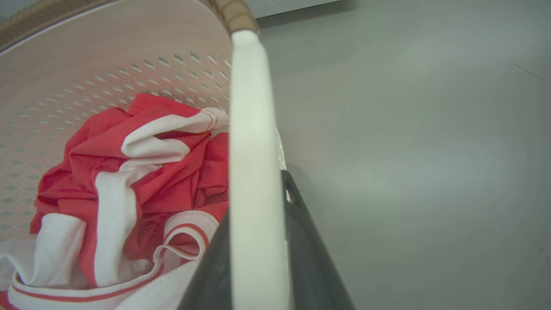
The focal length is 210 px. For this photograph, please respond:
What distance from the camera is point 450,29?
333 millimetres

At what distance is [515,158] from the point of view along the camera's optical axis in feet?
0.86

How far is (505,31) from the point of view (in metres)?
0.31

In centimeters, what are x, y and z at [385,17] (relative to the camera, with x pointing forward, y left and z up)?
(36.6, -19.4, 27.2)

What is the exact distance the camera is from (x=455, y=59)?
1.049ft

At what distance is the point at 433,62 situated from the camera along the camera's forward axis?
12.66 inches

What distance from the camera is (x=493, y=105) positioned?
289 millimetres

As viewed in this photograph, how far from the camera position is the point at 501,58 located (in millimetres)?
303

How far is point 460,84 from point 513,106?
76 mm

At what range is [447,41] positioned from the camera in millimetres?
329

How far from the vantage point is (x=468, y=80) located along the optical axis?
305mm

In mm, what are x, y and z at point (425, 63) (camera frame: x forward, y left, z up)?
(322, -232, 167)

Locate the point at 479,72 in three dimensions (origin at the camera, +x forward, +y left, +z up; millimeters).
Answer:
(307, -307, 149)
